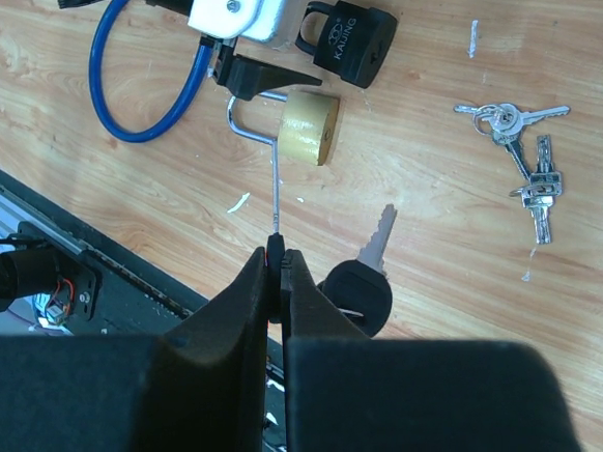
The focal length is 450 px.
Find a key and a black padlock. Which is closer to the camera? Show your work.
Key: at (355, 286), depth ≈ 17.6 cm
Black padlock: at (349, 53), depth ≈ 33.7 cm
Compare the depths: 17.6 < 33.7
Closer to the camera: key
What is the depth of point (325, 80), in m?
0.380
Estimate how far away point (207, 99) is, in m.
0.454
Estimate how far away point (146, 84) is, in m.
0.504
